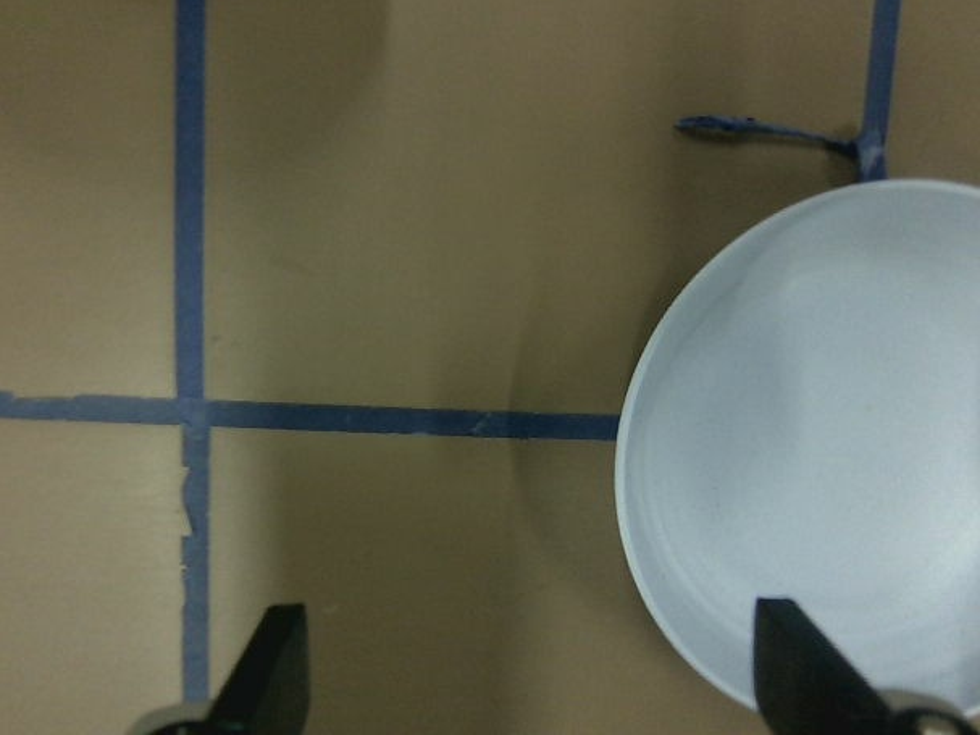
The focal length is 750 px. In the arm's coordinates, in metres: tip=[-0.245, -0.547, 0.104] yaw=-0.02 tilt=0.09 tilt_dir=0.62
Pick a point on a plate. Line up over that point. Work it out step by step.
Plate: pixel (798, 435)
Where the gripper would land: (479, 486)
Gap right in the picture ≈ 0.122 m
Gap up in the picture ≈ 0.015 m
Picture right, in the arm's axes = (cos(yaw), sin(yaw)) = (cos(-0.02), sin(-0.02)) = (1.000, -0.020)
Picture up, in the arm's axes = (-sin(yaw), cos(yaw)) = (0.020, 1.000)
Move = gap right × picture right + gap up × picture up = 0.122 × (1.000, -0.020) + 0.015 × (0.020, 1.000) = (0.122, 0.013) m
Target = tip + move = (-0.245, -0.547) + (0.122, 0.013) = (-0.123, -0.534) m
Distance to move = √(0.122² + 0.013²) = 0.123 m
Lined up to begin with (within 0.02 m)? 0.123 ≥ 0.02, so no
